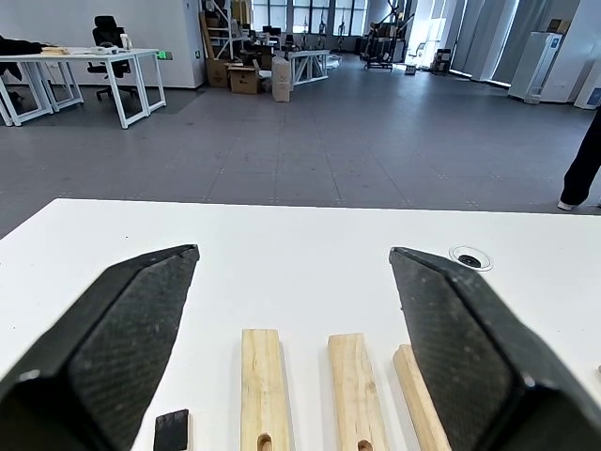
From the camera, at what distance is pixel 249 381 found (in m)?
0.233

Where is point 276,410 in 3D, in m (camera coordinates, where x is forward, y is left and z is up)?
(0.217, 0.018, -0.129)

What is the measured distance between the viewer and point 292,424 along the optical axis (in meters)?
0.230

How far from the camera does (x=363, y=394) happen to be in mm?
228

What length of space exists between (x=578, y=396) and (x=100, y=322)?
3.41 inches

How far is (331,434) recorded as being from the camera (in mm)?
227

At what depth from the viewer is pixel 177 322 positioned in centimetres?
8.8

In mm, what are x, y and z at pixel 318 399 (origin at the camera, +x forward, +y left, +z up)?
(247, -16, -139)

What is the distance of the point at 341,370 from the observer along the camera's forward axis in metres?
0.243

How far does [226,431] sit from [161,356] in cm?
19.1

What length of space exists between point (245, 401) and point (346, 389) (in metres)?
0.081

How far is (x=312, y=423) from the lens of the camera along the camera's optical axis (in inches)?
9.12

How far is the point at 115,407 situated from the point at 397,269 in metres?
0.083

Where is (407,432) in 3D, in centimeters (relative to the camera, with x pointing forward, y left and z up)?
(22.8, -8.6, -15.4)

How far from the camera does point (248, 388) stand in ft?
0.747

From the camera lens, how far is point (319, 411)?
9.42 inches

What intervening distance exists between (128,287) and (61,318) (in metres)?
0.013

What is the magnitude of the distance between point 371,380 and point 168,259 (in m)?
0.217
